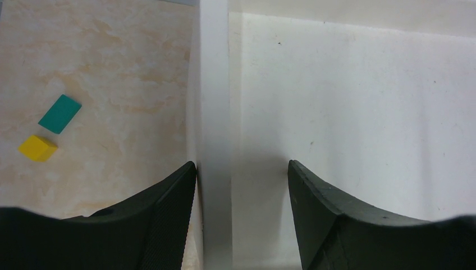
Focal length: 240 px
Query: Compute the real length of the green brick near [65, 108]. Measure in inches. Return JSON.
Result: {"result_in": 1.9}
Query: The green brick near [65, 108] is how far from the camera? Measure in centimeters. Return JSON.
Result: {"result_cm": 33.2}
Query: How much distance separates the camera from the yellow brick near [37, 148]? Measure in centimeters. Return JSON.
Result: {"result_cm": 30.5}
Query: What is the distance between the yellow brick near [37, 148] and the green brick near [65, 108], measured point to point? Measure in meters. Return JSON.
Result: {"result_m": 0.063}
